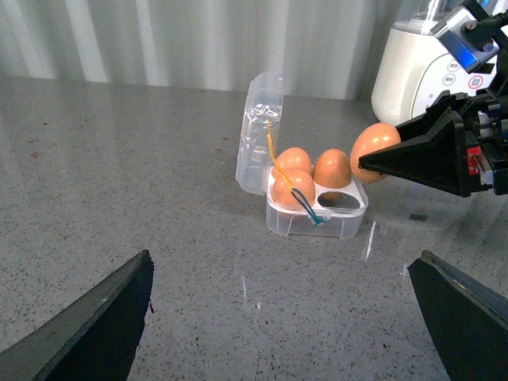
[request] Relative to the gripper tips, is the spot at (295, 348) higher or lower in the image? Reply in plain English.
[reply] The spot at (295, 348) is lower in the image.
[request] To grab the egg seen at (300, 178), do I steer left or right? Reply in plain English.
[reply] For alignment with the egg seen at (300, 178), the direction of travel is right.
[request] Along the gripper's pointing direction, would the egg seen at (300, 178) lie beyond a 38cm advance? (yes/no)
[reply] no
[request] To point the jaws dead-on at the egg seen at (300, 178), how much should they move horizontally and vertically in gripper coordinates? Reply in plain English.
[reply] In the gripper frame, pointing the fingers straight at the egg seen at (300, 178) calls for a shift of 3.6cm to the right and 6.7cm down.
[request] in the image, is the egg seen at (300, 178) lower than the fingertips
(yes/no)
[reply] No.
